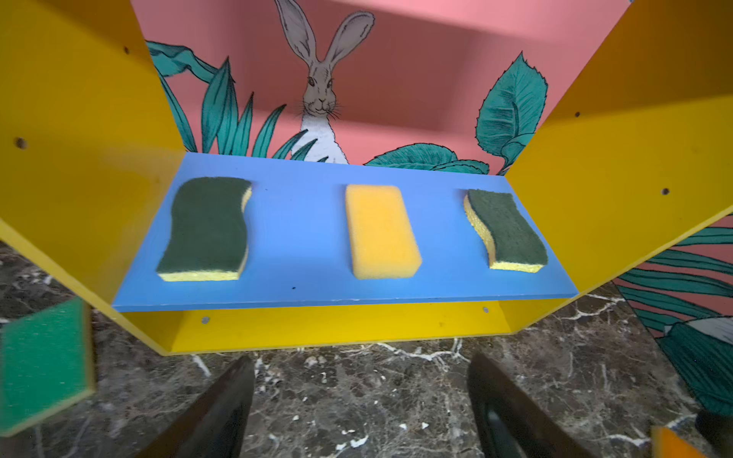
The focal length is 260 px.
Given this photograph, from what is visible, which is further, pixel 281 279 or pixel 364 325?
pixel 364 325

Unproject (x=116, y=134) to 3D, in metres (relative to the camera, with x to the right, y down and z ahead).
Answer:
(-0.207, -0.069, 0.220)

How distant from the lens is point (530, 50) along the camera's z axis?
49.0 cm

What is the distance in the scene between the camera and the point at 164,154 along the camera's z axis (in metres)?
0.295

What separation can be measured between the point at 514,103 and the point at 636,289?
458 millimetres

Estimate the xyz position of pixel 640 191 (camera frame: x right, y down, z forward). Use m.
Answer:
(0.283, -0.027, 0.257)

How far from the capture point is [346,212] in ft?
1.079

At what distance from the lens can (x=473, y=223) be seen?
0.351 m

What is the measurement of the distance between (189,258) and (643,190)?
44.3 cm

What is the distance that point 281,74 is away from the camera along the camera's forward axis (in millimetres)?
479

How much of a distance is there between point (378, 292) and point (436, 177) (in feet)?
0.704

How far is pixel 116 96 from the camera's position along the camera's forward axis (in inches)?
8.60

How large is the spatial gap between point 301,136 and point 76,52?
401 mm

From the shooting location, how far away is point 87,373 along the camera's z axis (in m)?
0.291

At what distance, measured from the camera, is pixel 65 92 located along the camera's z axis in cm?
17.2

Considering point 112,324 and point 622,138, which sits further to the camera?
point 112,324

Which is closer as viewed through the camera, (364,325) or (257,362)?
(257,362)

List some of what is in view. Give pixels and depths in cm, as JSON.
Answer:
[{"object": "yellow sponge", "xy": [381, 232], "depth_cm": 28.6}]
